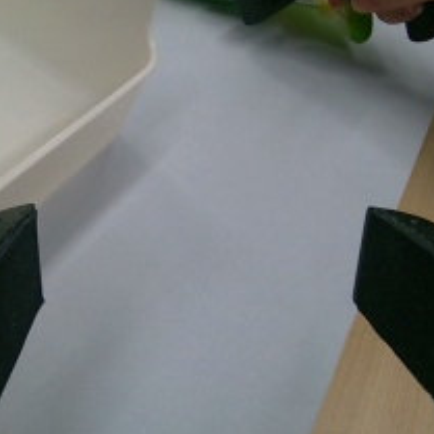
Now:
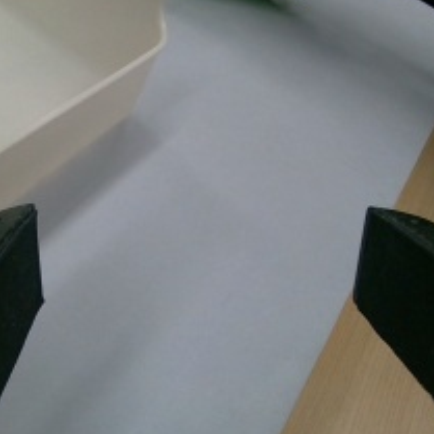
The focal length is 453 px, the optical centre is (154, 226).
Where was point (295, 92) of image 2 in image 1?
[287, 103]
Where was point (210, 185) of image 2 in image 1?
[204, 212]
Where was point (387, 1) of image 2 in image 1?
hidden
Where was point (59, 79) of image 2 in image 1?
[39, 98]
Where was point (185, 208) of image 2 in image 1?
[179, 239]
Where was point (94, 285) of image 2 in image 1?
[85, 332]
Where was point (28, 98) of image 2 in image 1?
[6, 121]
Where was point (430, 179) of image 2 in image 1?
[422, 190]
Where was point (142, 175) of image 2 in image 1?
[131, 203]
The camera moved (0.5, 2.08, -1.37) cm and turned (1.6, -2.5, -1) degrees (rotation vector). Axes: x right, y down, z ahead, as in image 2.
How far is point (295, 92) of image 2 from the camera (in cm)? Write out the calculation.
Same point in image 1: (287, 103)
Lens distortion: small
With the camera's turn undone = (287, 103) rotated by (-1.6, 2.5, 1) degrees = (310, 117)
Shift in y = 117 - 92 = 25 px
Pixels from centre = 117 - 226 = -109 px
Depth = (focal length × move down - pixels from centre × move ahead) / shift = (453 × 2.08 - (-109) × (-1.37)) / 25 = (942.24 - 149.33) / 25 = 792.91 / 25 = 31.7 cm
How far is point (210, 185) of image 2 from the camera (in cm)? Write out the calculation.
Same point in image 1: (204, 212)
Lens distortion: small
With the camera's turn undone = (204, 212) rotated by (-1.6, 2.5, 1) degrees = (224, 226)
Shift in y = 226 - 185 = 41 px
Pixels from centre = 226 - 226 = 0 px
Depth = (focal length × move down - pixels from centre × move ahead) / shift = (453 × 2.08 - 0 × (-1.37)) / 41 = (942.24 - 0) / 41 = 942.24 / 41 = 23.0 cm
